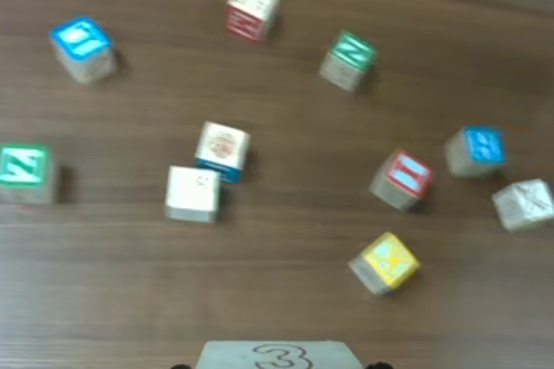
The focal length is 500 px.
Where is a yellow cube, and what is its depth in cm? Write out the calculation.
Position in the image: (386, 263)
Opposite edges: (363, 283), (405, 247)
Size in pixels = √((405 − 363)² + (283 − 247)²) = 55 px
Actual size ≈ 4.0 cm
Distance from the camera = focal length × actual size ÷ size in pixels = 500 × 4.0 ÷ 55 = 36.4 cm
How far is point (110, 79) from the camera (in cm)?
39.2
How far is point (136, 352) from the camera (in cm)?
32.8
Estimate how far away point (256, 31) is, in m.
0.420
